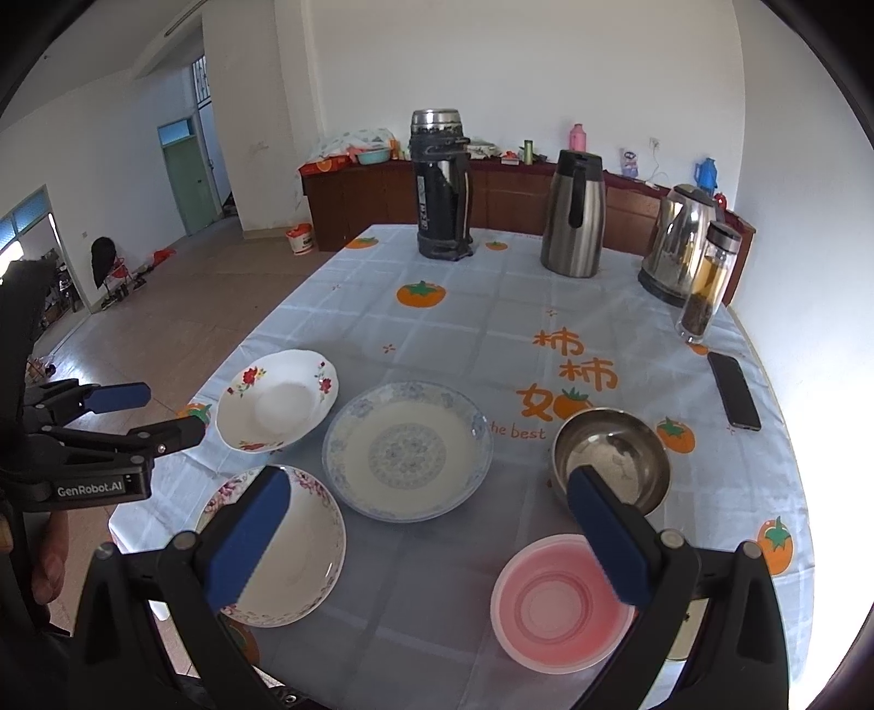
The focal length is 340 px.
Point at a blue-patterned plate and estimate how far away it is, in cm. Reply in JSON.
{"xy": [408, 449], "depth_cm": 36.5}
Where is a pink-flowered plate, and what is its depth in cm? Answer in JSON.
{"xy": [283, 395], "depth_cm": 44.0}
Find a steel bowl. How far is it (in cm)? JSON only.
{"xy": [608, 439], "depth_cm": 31.1}
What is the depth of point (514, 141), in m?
2.088
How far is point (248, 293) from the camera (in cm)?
252.4
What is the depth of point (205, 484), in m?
0.341
